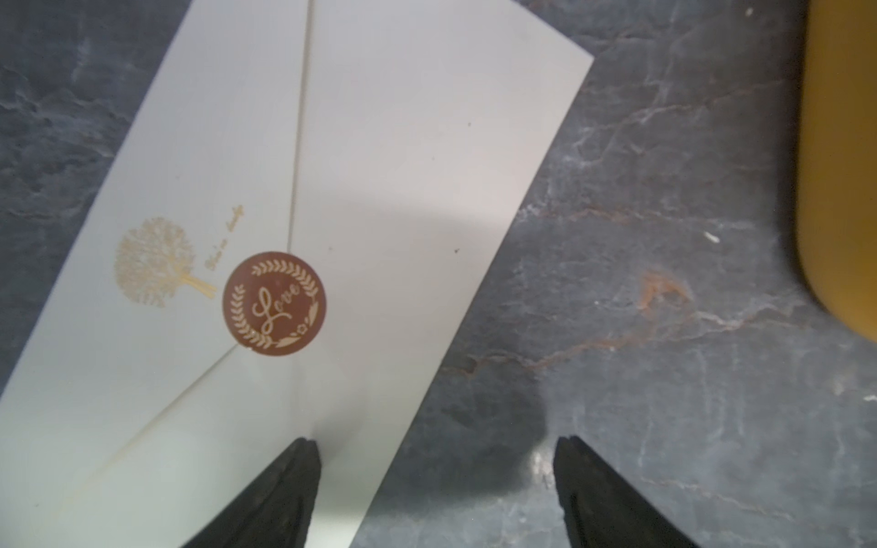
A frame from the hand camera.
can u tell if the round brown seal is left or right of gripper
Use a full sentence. For alignment with the round brown seal, the direction of travel is left.
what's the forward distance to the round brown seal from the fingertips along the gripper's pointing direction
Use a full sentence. The gripper's remaining advance to be level with the round brown seal is 17 millimetres.
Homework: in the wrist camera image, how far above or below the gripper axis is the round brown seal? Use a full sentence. To line the gripper up with the round brown seal in its own frame, it must move 39 millimetres up.
